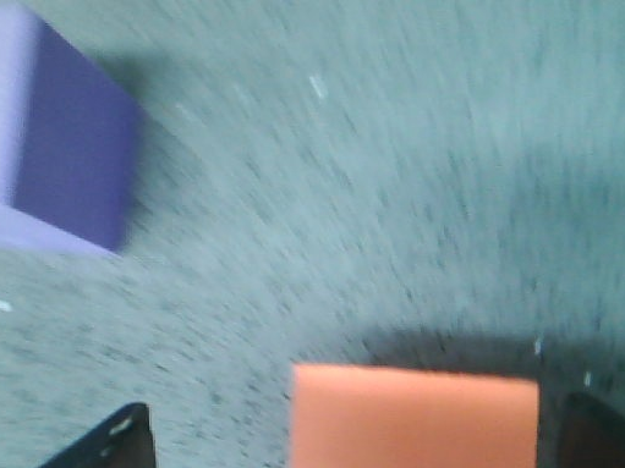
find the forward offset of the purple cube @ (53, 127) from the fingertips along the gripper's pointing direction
0.096 m
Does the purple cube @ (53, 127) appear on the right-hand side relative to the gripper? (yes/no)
No
